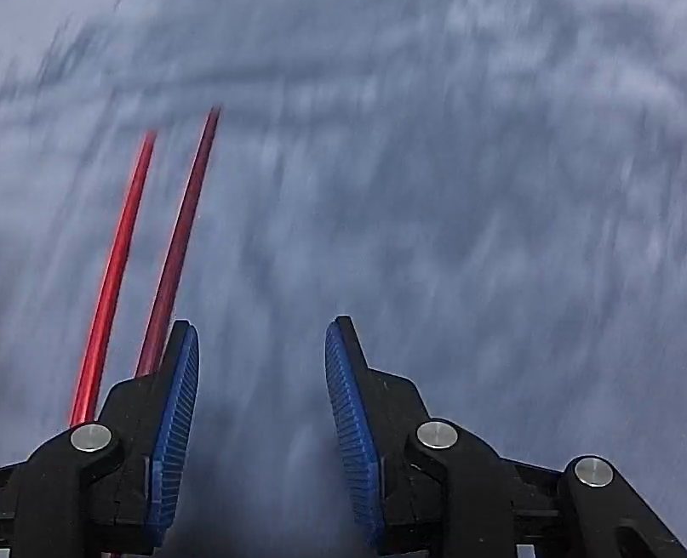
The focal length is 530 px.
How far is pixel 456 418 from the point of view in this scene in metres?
0.158

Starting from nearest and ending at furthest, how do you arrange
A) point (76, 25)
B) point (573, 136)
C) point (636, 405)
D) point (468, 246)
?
point (636, 405)
point (468, 246)
point (573, 136)
point (76, 25)

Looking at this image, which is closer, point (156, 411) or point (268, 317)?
point (156, 411)

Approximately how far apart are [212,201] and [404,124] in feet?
0.288

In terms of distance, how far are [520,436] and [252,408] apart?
0.277 ft

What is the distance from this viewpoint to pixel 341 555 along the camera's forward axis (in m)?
0.139

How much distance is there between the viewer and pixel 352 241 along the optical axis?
0.192m

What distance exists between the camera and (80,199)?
20.8cm

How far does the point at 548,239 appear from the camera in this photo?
0.614ft

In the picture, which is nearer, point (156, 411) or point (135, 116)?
point (156, 411)

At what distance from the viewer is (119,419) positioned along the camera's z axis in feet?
0.276

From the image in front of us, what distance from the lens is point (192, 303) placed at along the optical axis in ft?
0.598

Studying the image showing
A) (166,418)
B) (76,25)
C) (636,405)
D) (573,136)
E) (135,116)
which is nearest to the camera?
(166,418)

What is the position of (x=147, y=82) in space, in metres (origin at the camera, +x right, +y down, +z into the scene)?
(-0.101, -0.102, 0.246)

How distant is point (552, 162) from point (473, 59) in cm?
7.2

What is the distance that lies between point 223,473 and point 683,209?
20.2cm

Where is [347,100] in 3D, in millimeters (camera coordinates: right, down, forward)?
(3, -80, 228)

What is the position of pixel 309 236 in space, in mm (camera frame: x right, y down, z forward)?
(-13, -16, 194)

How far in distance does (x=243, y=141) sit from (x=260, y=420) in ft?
0.397

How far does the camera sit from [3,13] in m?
0.318

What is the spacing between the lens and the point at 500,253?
0.609ft

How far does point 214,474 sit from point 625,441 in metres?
0.130

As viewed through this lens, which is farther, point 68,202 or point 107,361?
point 68,202
